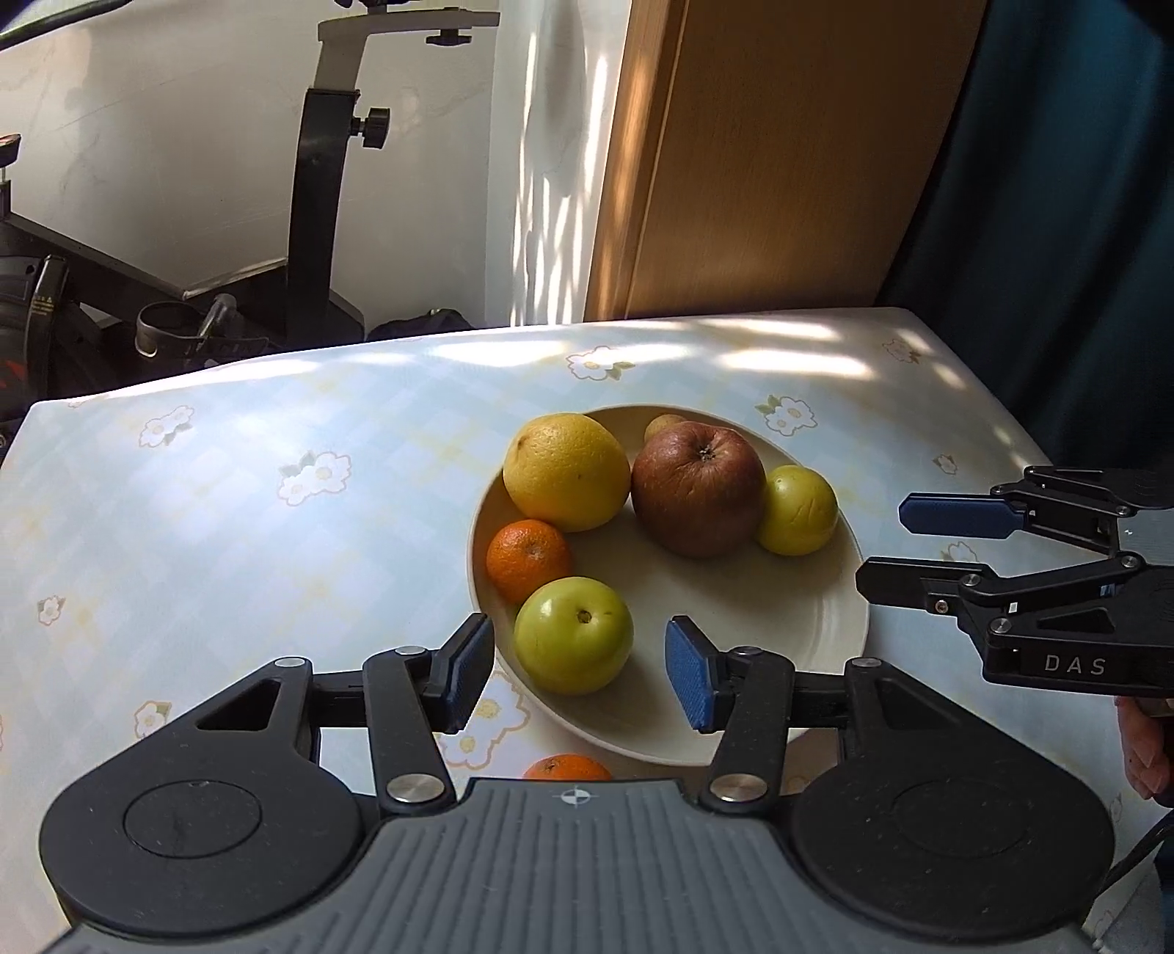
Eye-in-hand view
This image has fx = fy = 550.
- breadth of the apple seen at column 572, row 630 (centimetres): 5
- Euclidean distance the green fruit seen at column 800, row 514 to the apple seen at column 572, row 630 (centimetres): 13
